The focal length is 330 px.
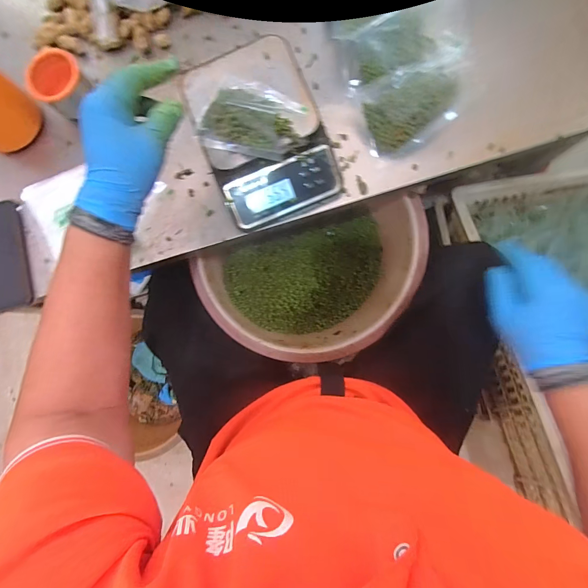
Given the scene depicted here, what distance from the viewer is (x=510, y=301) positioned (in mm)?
332

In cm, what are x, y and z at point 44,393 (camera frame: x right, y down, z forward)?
(-20.3, 8.1, 26.7)

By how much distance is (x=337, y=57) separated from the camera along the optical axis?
1.461 ft

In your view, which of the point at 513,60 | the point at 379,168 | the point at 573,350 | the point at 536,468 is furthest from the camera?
the point at 513,60

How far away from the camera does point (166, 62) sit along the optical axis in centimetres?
30.4

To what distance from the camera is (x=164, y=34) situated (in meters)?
0.487

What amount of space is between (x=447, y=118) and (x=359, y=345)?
32.8 cm

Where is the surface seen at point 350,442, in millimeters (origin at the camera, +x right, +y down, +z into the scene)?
(50, 130, 287)

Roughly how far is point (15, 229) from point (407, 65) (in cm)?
57.0

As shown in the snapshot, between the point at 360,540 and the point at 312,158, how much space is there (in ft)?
1.269

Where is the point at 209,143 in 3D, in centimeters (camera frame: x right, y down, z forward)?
(-10.5, -18.7, 40.7)

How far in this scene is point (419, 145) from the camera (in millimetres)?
428

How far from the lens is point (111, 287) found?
292 mm

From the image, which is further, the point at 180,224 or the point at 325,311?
the point at 325,311

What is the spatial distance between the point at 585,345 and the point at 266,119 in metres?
0.386

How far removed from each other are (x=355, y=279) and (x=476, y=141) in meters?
0.286

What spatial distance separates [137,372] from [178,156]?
64.0 centimetres

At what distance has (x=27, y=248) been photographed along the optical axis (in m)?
0.482

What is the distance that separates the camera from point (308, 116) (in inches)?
15.56

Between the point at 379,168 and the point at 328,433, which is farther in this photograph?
the point at 379,168

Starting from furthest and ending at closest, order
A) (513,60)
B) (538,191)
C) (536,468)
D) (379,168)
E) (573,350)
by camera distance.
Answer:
(538,191) → (513,60) → (536,468) → (379,168) → (573,350)

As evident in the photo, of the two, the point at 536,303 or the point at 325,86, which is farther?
the point at 325,86

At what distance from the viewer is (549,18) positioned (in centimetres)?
50.1
